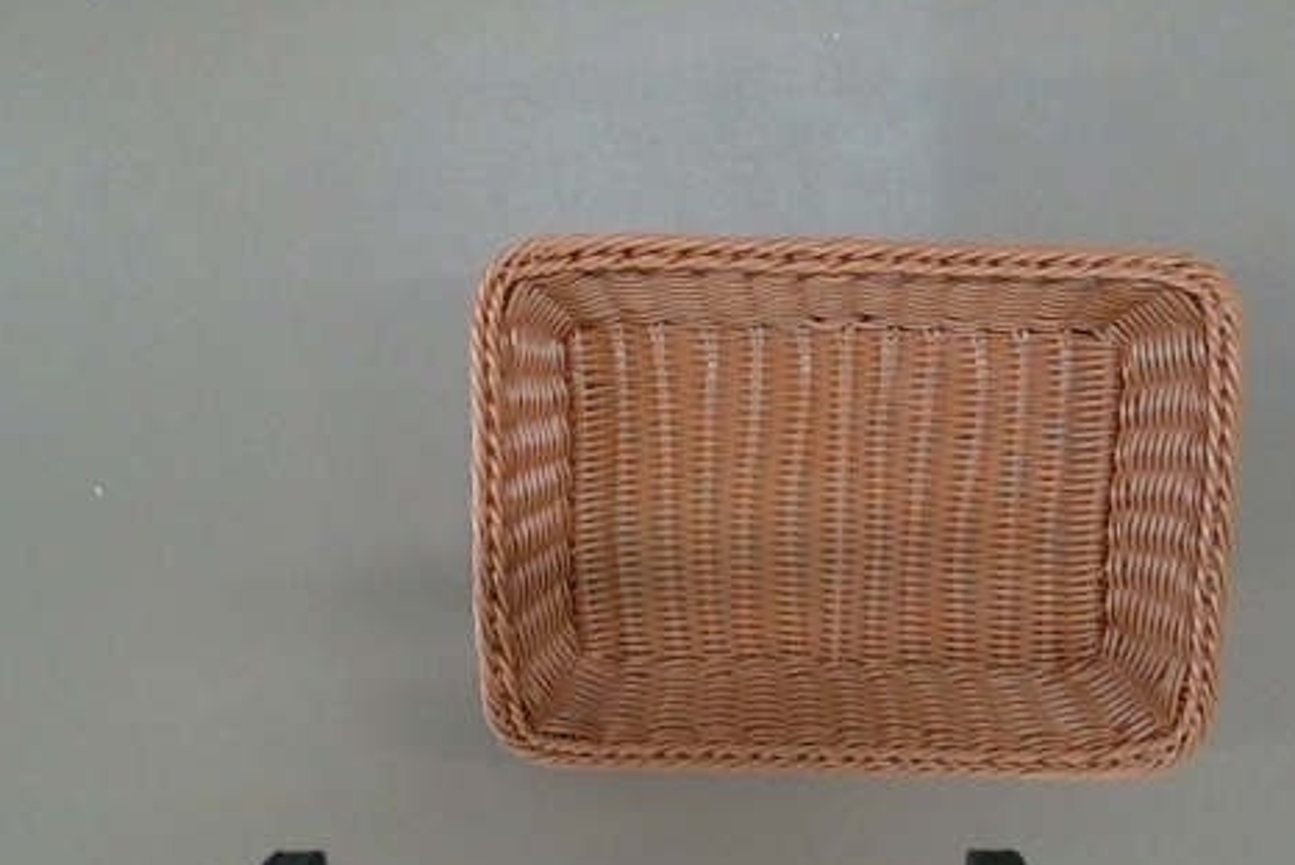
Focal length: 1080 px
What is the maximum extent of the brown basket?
13.3 in
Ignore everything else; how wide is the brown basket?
9.3 in
